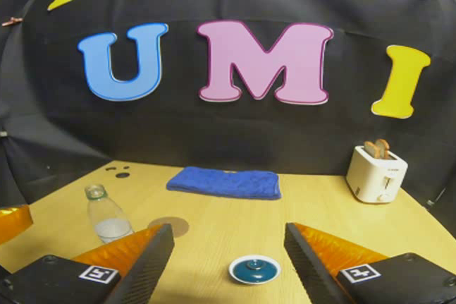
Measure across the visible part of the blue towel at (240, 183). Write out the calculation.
True span ≈ 34.3 cm
Opposite edges: (171, 179), (278, 186)
Span in pixels = √((278 − 171)² + (186 − 179)²) = 107 px
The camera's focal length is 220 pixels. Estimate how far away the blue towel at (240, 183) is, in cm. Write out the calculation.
Distance = focal length × true span / span in pixels = 220 × 34.3 / 107 = 70.5 cm
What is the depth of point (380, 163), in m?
0.497
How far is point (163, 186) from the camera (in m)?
0.651
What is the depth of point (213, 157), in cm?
72.1
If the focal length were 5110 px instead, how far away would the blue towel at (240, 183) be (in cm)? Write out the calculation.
Distance = focal length × true span / span in pixels = 5110 × 34.3 / 107 = 1638.1 cm
